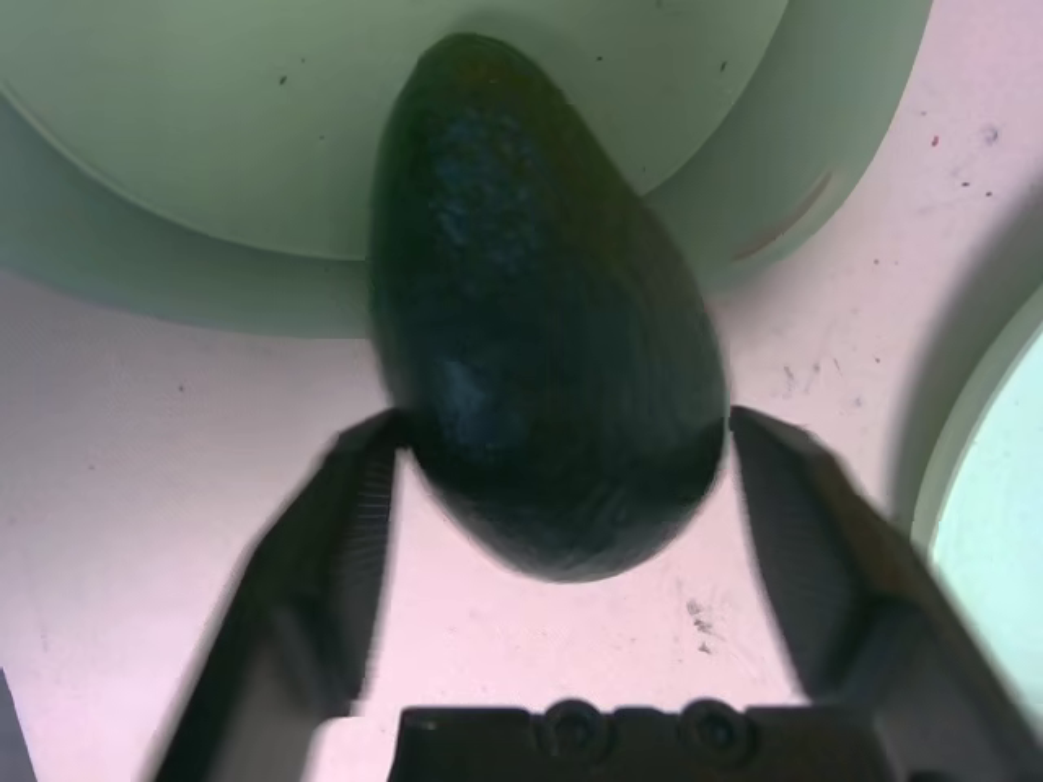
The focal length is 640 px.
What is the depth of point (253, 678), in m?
0.07
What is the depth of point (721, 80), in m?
0.13
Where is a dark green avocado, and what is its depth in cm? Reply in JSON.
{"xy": [545, 334], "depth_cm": 9.1}
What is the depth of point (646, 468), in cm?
9.6
